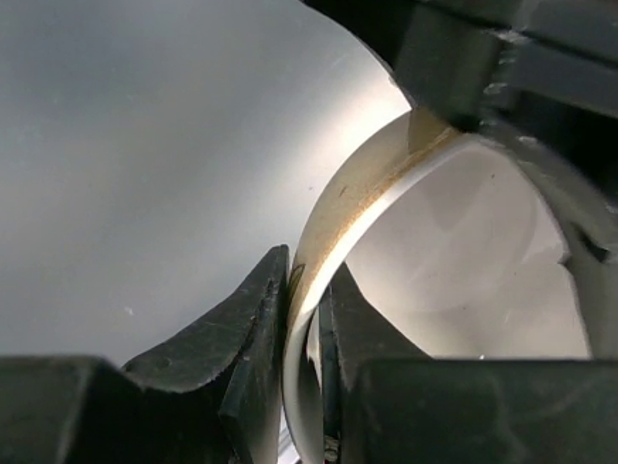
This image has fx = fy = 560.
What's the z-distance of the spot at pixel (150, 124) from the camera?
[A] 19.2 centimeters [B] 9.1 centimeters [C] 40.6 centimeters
[C] 40.6 centimeters
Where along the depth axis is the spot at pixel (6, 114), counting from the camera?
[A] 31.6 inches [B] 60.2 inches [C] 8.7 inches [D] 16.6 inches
[D] 16.6 inches
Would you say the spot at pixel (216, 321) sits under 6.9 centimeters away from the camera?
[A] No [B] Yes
[A] No
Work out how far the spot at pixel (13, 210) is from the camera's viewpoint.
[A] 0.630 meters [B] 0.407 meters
[B] 0.407 meters
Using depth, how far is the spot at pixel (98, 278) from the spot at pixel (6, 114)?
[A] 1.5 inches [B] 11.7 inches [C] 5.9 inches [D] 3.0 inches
[C] 5.9 inches
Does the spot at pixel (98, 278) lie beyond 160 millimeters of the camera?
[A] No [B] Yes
[B] Yes
